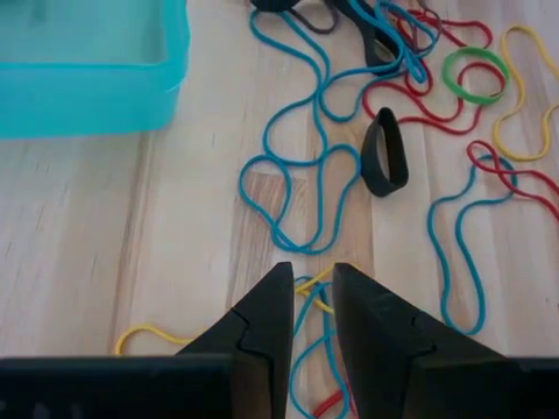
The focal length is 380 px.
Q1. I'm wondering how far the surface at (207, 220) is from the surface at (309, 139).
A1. 85 millimeters

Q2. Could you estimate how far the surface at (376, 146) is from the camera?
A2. 246 millimeters

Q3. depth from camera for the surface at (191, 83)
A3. 238 millimeters

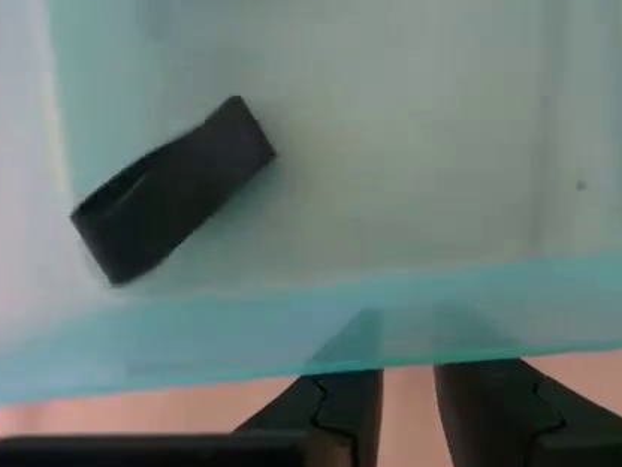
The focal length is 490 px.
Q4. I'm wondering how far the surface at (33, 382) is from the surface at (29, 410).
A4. 9 millimeters

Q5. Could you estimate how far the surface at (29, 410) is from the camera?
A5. 152 millimeters

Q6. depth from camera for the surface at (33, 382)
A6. 151 millimeters

